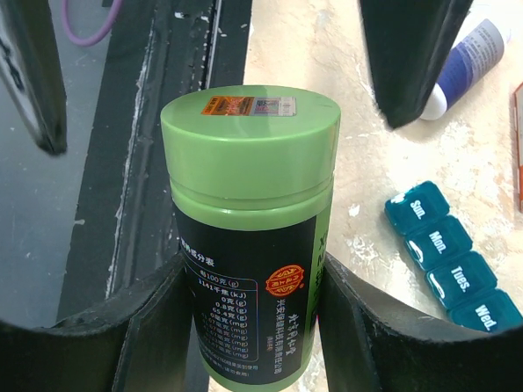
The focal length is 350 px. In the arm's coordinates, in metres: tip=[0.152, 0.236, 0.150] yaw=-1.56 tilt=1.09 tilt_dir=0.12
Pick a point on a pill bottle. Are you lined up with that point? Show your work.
Pill bottle: pixel (250, 237)
Where the gripper would land if lowered vertically: (255, 257)
Gap right in the picture ≈ 0.012 m
Gap up in the picture ≈ 0.000 m
Picture right, in the arm's axes = (cos(yaw), sin(yaw)) = (cos(-1.56), sin(-1.56)) = (0.011, -1.000)
Picture up, in the arm's axes = (-sin(yaw), cos(yaw)) = (1.000, 0.011)
Move = gap right × picture right + gap up × picture up = 0.012 × (0.011, -1.000) + 0.000 × (1.000, 0.011) = (0.000, -0.012) m
New position = tip + move = (0.152, 0.236) + (0.000, -0.012) = (0.152, 0.224) m
Length of the move = √(0.000² + (-0.012)²) = 0.012 m
Lined up (within 0.02 m)? 0.012 < 0.02, so yes
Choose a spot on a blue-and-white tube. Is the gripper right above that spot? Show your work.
Blue-and-white tube: pixel (468, 61)
Where the gripper would land if lowered vertically: (255, 257)
Gap right in the picture ≈ 0.131 m
Gap up in the picture ≈ 0.139 m
Picture right, in the arm's axes = (cos(yaw), sin(yaw)) = (cos(-1.56), sin(-1.56)) = (0.011, -1.000)
Picture up, in the arm's axes = (-sin(yaw), cos(yaw)) = (1.000, 0.011)
Move = gap right × picture right + gap up × picture up = 0.131 × (0.011, -1.000) + 0.139 × (1.000, 0.011) = (0.140, -0.129) m
New position = tip + move = (0.152, 0.236) + (0.140, -0.129) = (0.292, 0.107) m
Length of the move = √(0.140² + (-0.129)²) = 0.190 m
Lined up (within 0.02 m)? 0.190 ≥ 0.02, so no
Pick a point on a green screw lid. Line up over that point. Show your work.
Green screw lid: pixel (250, 132)
Where the gripper would land if lowered vertically: (255, 257)
Gap right in the picture ≈ 0.015 m
Gap up in the picture ≈ 0.022 m
Picture right, in the arm's axes = (cos(yaw), sin(yaw)) = (cos(-1.56), sin(-1.56)) = (0.011, -1.000)
Picture up, in the arm's axes = (-sin(yaw), cos(yaw)) = (1.000, 0.011)
Move = gap right × picture right + gap up × picture up = 0.015 × (0.011, -1.000) + 0.022 × (1.000, 0.011) = (0.022, -0.015) m
New position = tip + move = (0.152, 0.236) + (0.022, -0.015) = (0.174, 0.221) m
Length of the move = √(0.022² + (-0.015)²) = 0.027 m
Lined up before moving (within 0.02 m)? 0.027 ≥ 0.02, so no
